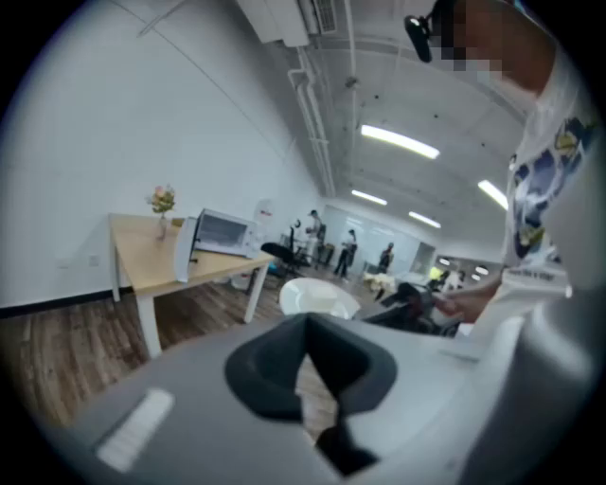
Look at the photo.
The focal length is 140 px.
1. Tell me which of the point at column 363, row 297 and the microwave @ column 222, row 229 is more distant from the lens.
point at column 363, row 297
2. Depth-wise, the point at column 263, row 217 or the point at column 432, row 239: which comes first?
point at column 263, row 217
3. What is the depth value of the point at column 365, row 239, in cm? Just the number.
520
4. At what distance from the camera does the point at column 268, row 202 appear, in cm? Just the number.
235
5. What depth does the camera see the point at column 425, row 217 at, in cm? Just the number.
443
